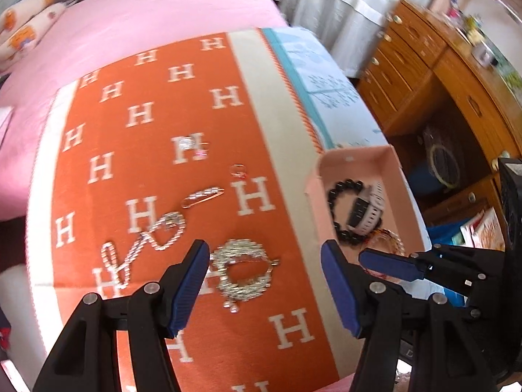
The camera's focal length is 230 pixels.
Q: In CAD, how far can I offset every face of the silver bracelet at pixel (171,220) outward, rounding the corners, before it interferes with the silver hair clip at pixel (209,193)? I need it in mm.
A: 10 mm
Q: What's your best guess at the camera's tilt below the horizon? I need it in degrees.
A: 70°
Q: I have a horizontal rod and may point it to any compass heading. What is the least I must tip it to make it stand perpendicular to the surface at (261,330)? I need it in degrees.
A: 90°
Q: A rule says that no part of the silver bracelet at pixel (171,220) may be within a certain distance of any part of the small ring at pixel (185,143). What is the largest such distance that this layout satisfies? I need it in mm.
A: 94 mm
